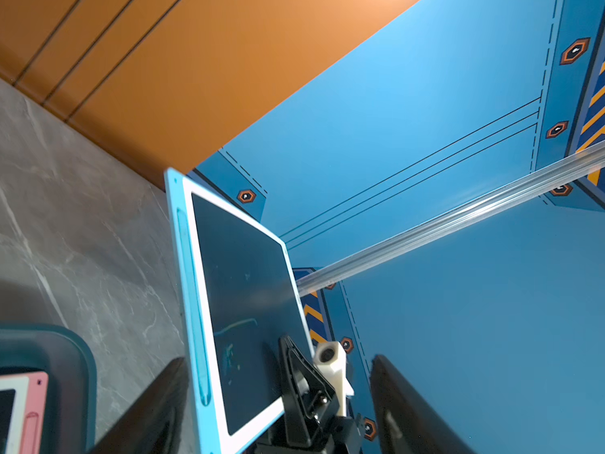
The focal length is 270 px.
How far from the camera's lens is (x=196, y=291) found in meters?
0.186

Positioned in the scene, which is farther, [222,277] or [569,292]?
[569,292]

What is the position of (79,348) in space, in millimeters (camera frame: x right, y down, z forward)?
(-222, 113, 254)

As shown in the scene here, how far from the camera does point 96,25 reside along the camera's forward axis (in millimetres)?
343

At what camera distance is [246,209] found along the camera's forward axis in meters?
0.676

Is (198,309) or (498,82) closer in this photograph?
(198,309)

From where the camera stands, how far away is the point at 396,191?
74.1cm

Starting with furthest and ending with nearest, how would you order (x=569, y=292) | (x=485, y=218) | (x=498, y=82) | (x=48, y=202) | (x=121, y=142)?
(x=485, y=218), (x=569, y=292), (x=498, y=82), (x=121, y=142), (x=48, y=202)

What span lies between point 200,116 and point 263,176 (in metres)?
0.186

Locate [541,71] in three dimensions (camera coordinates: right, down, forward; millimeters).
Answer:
(459, -283, 555)

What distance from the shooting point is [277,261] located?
1.152 feet

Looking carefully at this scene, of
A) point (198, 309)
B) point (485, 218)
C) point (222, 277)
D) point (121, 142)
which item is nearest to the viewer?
point (198, 309)

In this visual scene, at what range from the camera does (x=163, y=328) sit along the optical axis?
42.2 cm

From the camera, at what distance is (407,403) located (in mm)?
80

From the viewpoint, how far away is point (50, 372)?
0.259 m

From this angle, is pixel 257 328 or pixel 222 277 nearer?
pixel 222 277

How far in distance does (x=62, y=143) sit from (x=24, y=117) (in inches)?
2.00

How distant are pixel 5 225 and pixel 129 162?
24.9cm

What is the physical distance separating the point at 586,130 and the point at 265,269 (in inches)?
34.42

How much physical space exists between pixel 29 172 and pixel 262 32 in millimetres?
374

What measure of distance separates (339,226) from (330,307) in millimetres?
285

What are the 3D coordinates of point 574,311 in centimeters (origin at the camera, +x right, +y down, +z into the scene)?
(59.7, 17.3, 65.7)

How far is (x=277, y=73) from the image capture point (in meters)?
0.447
